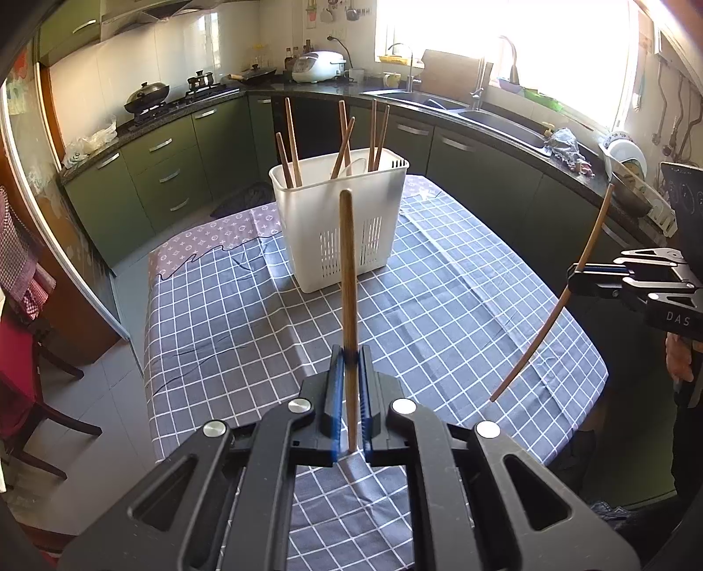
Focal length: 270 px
Distance of point <333, 163> from the lens, in centimeters? Just the number. 29.0
How far is point <502, 323> from where the picture was taken, in centimeters? Just the number. 32.4
is point <500, 126> closer than 150 cm to the camera
True or false? True
